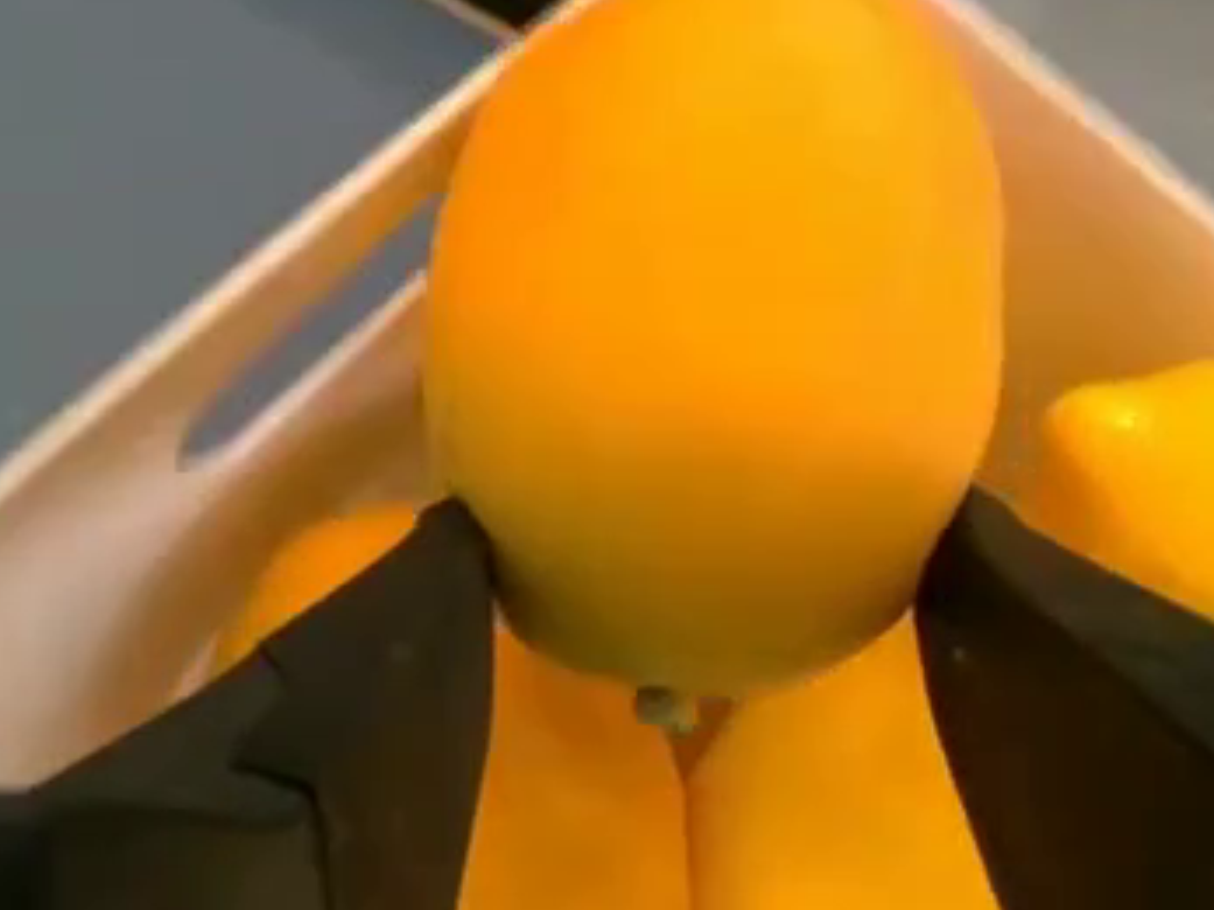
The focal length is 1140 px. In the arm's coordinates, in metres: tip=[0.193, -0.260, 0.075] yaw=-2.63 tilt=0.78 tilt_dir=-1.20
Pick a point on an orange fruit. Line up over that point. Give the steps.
Orange fruit: at (711, 302)
Going straight down, the gripper lands at: (688, 566)
Error right in the picture ≈ -0.005 m (as if seen from straight overhead; perspective puts the point's pixel right of the landing spot)
Error up in the picture ≈ 0.013 m
Picture right, in the arm's axes = (cos(yaw), sin(yaw)) = (cos(-2.63), sin(-2.63)) = (-0.872, -0.490)
Picture up, in the arm's axes = (-sin(yaw), cos(yaw)) = (0.490, -0.872)
Move = error right × picture right + error up × picture up = -0.005 × (-0.872, -0.490) + 0.013 × (0.490, -0.872) = (0.011, -0.009) m
Goal = tip + move = (0.193, -0.260) + (0.011, -0.009) = (0.204, -0.269) m
Distance to move = √(0.011² + (-0.009)²) = 0.014 m
Lined up already (within 0.02 m)? 0.014 < 0.02, so yes
